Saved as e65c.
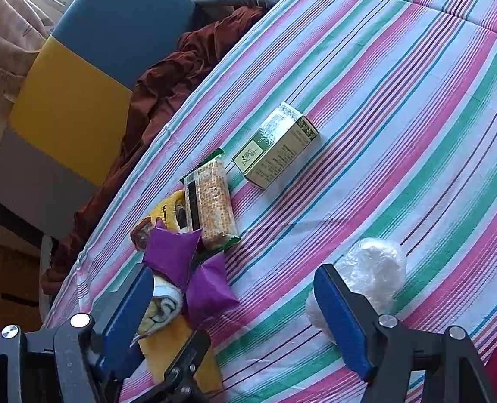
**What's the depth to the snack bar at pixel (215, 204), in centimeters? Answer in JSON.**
{"estimate_cm": 24.2}

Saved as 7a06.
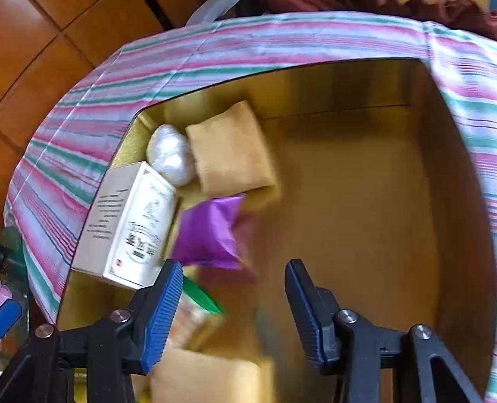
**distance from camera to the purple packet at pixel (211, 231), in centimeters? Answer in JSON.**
{"estimate_cm": 16.9}

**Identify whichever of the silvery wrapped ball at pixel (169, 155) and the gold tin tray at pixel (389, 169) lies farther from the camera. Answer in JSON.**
{"estimate": "silvery wrapped ball"}

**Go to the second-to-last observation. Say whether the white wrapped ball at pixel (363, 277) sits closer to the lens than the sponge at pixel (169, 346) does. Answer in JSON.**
{"estimate": true}

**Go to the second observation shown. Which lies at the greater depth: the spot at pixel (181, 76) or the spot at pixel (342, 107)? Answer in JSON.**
{"estimate": "spot at pixel (181, 76)"}

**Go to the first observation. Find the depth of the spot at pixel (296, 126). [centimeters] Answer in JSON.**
{"estimate_cm": 20.6}

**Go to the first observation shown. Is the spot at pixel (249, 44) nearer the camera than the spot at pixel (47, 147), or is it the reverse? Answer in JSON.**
{"estimate": "spot at pixel (249, 44)"}

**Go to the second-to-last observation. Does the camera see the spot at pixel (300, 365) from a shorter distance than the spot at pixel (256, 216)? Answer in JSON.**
{"estimate": true}

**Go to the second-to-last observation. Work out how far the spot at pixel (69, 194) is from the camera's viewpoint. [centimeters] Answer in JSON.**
{"estimate_cm": 88.2}

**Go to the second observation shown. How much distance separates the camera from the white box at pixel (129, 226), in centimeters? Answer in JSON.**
{"estimate_cm": 18.1}

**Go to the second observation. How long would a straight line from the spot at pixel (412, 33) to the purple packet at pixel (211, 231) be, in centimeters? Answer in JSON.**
{"estimate_cm": 32.7}

